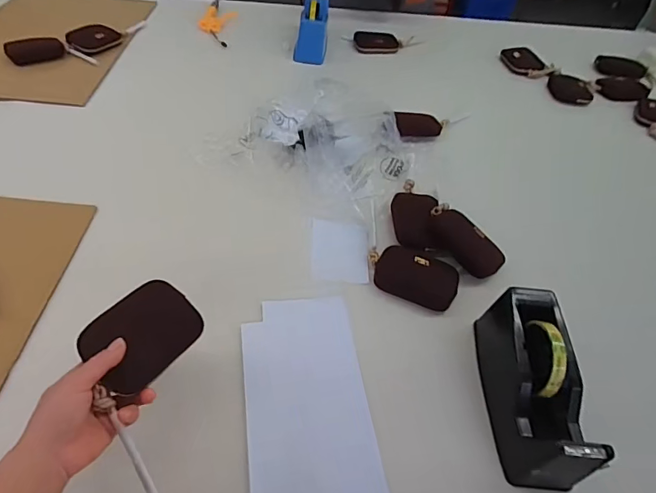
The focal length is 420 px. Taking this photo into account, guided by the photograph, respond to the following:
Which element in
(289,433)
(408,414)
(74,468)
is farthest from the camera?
(408,414)

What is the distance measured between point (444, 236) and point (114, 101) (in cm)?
67.2

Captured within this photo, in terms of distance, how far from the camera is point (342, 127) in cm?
79.1

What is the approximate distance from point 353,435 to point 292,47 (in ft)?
2.979

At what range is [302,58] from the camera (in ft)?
3.271

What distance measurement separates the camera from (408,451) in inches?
23.33

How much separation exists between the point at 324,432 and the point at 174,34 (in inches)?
38.74

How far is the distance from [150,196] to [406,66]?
67.4 cm

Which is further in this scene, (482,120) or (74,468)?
(482,120)

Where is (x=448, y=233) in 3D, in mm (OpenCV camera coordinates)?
(180, -19, 654)

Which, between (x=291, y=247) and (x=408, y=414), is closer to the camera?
(x=408, y=414)

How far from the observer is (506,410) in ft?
1.531

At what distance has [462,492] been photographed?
0.555 metres

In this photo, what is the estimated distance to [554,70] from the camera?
101.0 cm

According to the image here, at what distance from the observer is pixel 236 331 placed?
20.67 inches

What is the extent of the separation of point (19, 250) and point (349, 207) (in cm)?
51.2

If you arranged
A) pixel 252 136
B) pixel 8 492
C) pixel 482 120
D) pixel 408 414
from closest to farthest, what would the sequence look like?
pixel 8 492 → pixel 408 414 → pixel 252 136 → pixel 482 120

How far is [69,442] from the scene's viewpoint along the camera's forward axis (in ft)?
1.062

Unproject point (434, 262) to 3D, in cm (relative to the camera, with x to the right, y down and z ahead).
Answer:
(15.1, 2.4, 61.6)

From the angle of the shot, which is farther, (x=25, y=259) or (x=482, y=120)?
(x=482, y=120)

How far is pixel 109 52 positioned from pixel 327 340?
0.848 meters

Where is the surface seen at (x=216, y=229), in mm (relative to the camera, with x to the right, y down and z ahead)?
(-195, -30, 722)

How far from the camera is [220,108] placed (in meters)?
0.833
